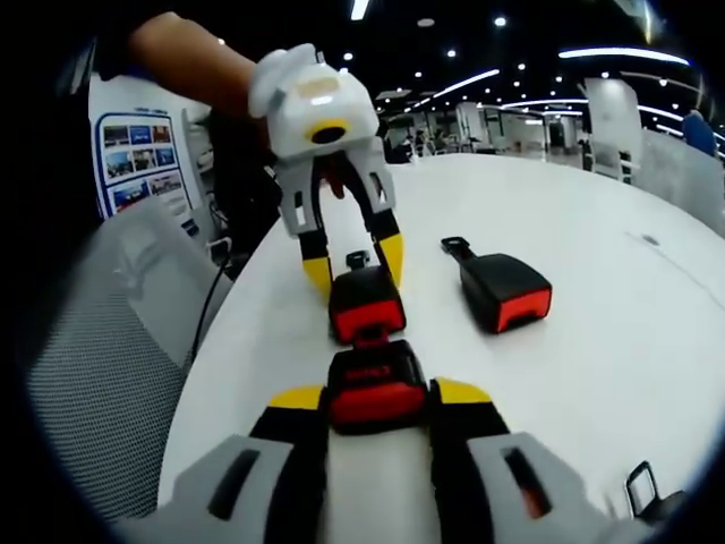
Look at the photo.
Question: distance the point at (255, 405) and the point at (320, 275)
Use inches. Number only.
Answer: 4.5

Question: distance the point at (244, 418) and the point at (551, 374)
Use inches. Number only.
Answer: 7.7

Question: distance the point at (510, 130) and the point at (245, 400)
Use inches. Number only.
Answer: 265.0

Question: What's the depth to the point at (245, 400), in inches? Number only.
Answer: 5.3

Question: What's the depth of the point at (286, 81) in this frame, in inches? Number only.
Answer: 4.1

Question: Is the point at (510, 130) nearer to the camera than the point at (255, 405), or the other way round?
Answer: point at (255, 405)

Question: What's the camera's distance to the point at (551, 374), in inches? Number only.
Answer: 4.1

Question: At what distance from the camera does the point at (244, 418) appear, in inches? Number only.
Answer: 4.8

